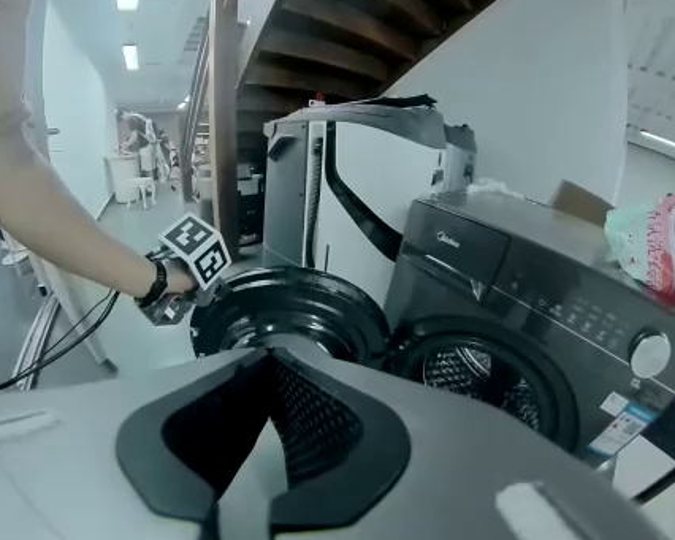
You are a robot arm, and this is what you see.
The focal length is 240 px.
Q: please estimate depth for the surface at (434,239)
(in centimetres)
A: It's roughly 46.5 cm from the lens.
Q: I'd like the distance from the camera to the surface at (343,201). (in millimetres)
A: Estimated at 768 mm.
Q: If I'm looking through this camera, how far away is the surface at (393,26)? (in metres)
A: Maybe 1.130 m.
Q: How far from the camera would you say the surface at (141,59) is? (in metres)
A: About 1.905 m from the camera.
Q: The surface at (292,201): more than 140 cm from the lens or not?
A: no
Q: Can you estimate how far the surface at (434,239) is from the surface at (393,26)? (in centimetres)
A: Close to 167.1 cm.
